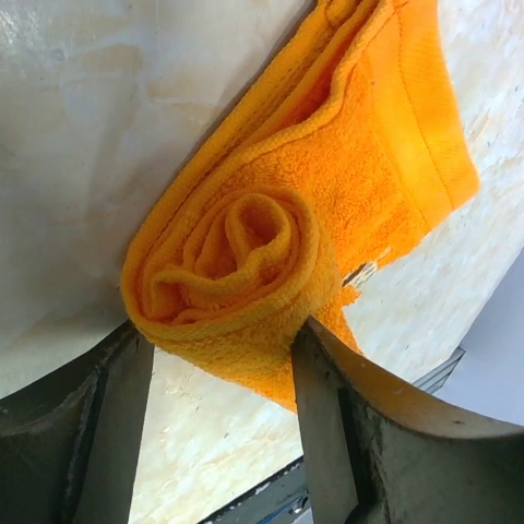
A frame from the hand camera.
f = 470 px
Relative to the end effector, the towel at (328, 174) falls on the right.
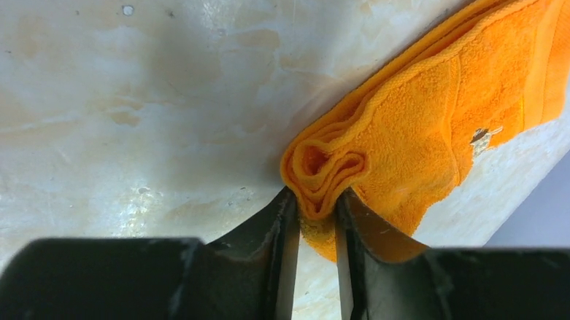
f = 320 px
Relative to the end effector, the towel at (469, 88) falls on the right.
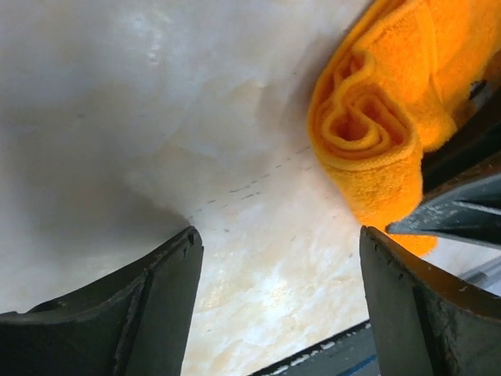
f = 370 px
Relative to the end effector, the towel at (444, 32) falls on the right.
